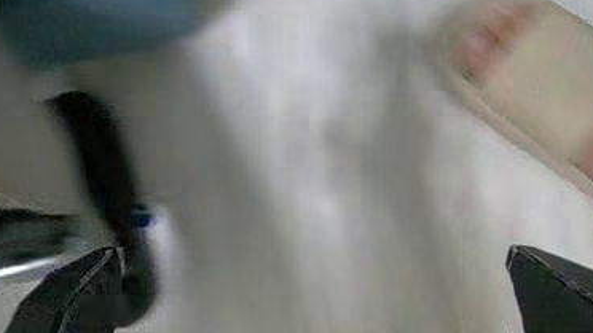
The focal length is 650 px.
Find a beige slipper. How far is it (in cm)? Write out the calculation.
Location: (557, 88)
Opposite edges: (511, 141), (592, 27)
Size in pixels = sqrt((592 - 511)^2 + (141 - 27)^2) = 140 px
True size ≈ 11.1 cm
Depth = focal length * true size / size in pixels = 650 * 11.1 / 140 = 51.5 cm
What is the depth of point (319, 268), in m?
0.58
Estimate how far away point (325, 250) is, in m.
0.58
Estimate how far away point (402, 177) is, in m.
0.59
